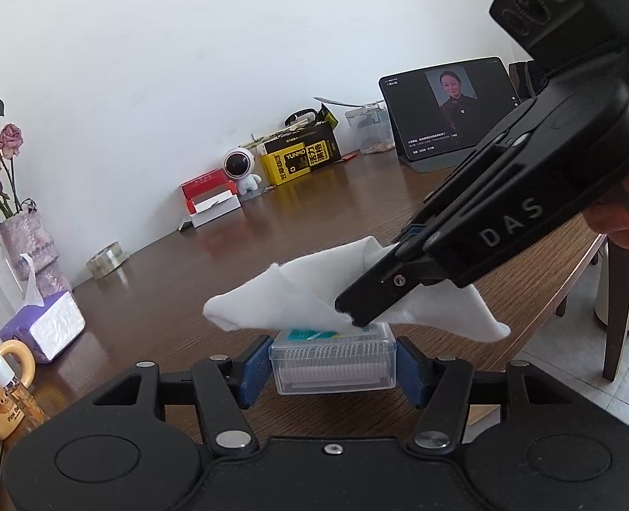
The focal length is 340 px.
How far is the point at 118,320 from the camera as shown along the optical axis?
15.55 inches

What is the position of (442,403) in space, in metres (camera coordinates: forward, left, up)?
(0.074, -0.031, -0.037)

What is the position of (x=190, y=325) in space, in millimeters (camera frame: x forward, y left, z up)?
(317, 125, -69)

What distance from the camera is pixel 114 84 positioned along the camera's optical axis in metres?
0.641

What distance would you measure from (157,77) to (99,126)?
0.185 meters

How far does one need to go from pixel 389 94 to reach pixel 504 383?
632mm

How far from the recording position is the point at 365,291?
14.4 cm

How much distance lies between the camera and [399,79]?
0.596 m

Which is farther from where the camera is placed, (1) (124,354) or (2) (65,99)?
(2) (65,99)

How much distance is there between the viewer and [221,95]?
2.498 feet

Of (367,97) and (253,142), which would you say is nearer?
(253,142)

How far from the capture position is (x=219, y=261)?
46.6cm

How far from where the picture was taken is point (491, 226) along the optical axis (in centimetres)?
8.5

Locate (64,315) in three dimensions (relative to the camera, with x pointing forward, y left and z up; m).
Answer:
(0.372, 0.352, -0.081)

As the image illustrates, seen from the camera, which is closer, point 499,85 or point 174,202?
point 499,85

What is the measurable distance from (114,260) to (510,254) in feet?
2.551

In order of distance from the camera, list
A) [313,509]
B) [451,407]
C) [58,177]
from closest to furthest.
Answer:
1. [313,509]
2. [451,407]
3. [58,177]

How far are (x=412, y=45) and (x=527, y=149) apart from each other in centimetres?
111.1

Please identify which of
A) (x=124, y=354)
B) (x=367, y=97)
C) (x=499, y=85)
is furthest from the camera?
(x=367, y=97)

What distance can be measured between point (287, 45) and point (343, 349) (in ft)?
2.953

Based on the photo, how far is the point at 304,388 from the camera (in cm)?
14.4

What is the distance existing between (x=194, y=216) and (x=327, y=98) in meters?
0.490

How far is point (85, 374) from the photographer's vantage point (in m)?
0.290
